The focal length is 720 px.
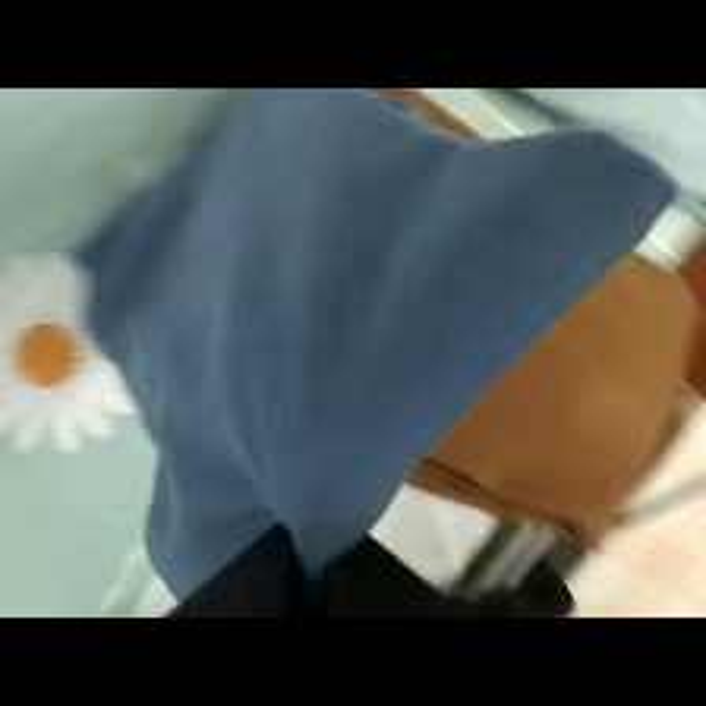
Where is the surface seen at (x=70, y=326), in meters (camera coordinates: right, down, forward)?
(-0.154, -0.043, 0.472)

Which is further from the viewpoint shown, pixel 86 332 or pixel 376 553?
pixel 86 332

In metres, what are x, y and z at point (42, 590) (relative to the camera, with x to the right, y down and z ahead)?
(-0.180, 0.136, 0.495)

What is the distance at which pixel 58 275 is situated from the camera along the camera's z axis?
1.541 ft

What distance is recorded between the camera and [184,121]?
45.1 cm

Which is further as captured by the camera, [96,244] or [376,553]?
[96,244]

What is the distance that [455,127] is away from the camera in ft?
1.515

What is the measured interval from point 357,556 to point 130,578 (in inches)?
14.74

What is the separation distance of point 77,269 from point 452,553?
329 mm

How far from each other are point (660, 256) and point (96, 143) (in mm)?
382

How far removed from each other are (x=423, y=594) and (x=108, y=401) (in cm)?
37.4

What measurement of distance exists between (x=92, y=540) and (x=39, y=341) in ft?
0.455

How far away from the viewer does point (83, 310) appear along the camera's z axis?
18.20 inches

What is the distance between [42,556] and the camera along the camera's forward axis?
0.493 metres

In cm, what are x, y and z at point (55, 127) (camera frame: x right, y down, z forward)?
(-15.8, -16.7, 45.6)

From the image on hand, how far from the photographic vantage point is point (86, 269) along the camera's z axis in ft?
1.512

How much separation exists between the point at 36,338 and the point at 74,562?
15.4cm

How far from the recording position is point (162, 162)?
45.4 cm

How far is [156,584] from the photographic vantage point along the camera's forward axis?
49.9cm

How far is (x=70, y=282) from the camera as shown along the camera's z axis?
47.0cm
